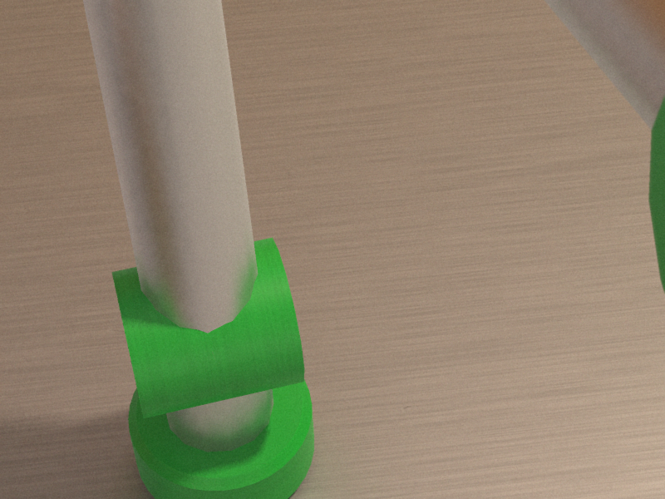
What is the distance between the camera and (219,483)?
669 mm

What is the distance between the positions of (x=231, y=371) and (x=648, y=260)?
0.842ft

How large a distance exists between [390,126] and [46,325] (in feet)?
0.70

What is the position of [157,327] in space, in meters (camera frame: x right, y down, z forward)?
(-0.068, 0.030, 0.616)

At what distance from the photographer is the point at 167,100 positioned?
54.5 cm

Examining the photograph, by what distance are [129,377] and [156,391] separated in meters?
0.13

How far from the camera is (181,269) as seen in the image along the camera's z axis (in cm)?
59.6

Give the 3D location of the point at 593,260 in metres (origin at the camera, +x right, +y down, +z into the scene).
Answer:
(0.130, 0.006, 0.784)

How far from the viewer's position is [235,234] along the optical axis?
0.60 meters

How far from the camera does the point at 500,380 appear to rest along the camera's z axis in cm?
73.9

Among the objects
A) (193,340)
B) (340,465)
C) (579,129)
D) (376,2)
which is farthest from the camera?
(376,2)

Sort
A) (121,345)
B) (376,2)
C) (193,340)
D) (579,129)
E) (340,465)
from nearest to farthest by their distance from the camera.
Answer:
(193,340) < (340,465) < (121,345) < (579,129) < (376,2)

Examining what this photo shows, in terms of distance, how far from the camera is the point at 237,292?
0.61 meters

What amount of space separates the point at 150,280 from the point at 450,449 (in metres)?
0.18

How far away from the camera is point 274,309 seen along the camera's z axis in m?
0.62

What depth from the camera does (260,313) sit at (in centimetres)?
62.1

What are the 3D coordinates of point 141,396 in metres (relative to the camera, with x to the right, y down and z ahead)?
(-0.075, 0.058, 0.621)

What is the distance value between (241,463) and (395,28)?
12.72 inches

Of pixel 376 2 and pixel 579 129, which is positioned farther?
pixel 376 2

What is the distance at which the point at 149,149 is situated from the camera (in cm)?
55.9

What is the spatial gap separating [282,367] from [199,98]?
0.13m

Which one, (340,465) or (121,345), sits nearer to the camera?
(340,465)
